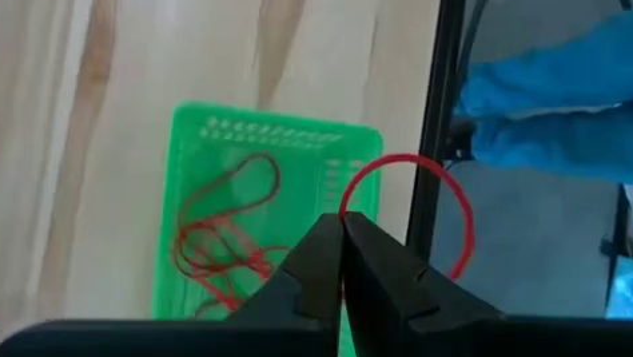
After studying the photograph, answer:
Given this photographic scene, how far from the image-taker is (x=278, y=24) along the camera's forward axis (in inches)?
10.74

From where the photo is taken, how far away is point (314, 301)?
0.063 metres

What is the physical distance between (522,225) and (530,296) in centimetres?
24.1

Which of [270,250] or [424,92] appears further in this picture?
[424,92]

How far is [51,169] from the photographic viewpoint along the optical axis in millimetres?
229

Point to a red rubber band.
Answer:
(434, 182)

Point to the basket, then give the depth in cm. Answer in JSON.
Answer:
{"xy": [262, 209], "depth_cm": 27.3}

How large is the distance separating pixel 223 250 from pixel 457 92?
0.676ft

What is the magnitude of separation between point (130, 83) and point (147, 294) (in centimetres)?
12.2

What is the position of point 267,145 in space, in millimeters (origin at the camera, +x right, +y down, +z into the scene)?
(-31, -21, 270)

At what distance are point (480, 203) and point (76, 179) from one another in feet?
4.238

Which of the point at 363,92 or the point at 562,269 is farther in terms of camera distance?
the point at 562,269

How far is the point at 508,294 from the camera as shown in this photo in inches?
55.96

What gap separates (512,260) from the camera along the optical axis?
142.1cm

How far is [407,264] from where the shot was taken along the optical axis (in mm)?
77

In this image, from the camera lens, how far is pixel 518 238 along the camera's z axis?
1427 mm

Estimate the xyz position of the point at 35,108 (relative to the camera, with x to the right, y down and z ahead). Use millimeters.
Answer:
(-151, -37, 225)

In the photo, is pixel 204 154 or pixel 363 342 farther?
pixel 204 154

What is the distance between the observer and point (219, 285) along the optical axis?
263 mm
